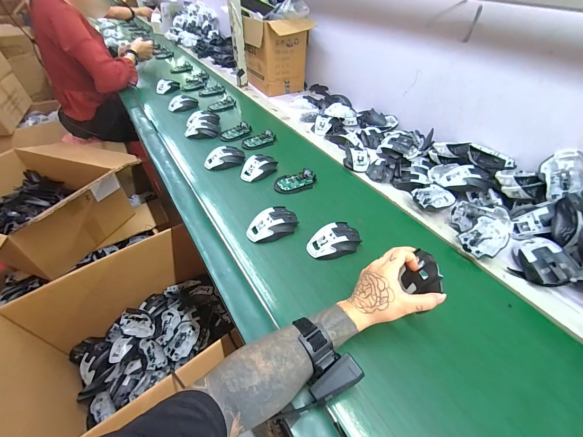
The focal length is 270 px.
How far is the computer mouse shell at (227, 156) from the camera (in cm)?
77.5
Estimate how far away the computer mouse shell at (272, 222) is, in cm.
58.6
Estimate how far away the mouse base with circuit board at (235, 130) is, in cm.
89.6
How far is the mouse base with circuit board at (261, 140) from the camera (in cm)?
85.8
